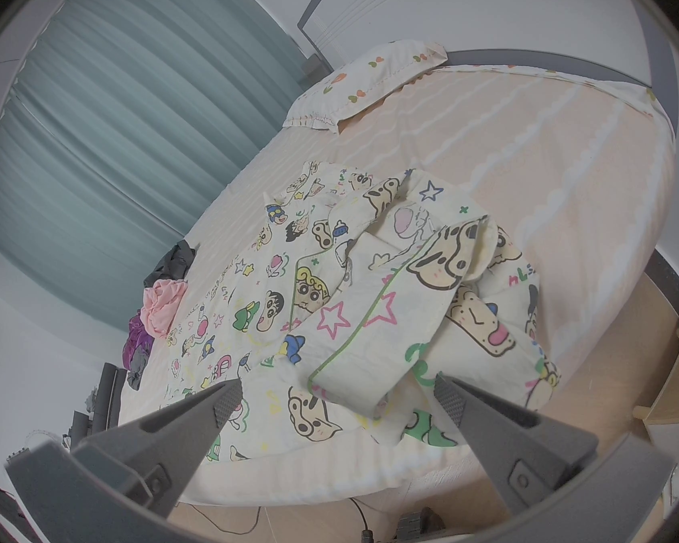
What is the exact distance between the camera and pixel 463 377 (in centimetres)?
8.2

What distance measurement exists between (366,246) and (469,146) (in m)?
0.182

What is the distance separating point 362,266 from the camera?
0.187m

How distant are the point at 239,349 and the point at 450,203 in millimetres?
281

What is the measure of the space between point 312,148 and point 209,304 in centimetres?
44.6

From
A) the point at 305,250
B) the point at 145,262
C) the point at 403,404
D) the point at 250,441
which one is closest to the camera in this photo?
the point at 403,404

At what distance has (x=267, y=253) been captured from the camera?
1.051 feet

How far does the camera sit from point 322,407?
123mm

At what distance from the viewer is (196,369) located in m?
0.280

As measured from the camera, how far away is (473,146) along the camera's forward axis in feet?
0.658

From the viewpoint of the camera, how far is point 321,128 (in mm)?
522

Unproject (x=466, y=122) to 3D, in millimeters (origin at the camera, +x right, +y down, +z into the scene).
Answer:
(179, -210, 228)

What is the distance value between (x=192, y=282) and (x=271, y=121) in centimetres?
132.9

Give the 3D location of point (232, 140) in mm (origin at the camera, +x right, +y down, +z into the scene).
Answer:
(-750, -936, 1223)

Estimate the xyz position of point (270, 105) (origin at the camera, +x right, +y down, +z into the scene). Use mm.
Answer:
(-473, -1174, 1188)

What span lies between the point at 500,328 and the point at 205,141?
1.743 meters

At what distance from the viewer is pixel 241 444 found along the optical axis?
151mm

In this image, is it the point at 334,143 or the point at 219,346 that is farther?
the point at 334,143

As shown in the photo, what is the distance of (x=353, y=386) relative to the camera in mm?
98

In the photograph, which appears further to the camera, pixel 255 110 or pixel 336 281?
pixel 255 110

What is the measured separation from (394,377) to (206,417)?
0.084 metres

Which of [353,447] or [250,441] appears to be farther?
[250,441]

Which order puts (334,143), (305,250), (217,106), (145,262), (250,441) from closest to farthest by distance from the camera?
(250,441) < (305,250) < (334,143) < (217,106) < (145,262)
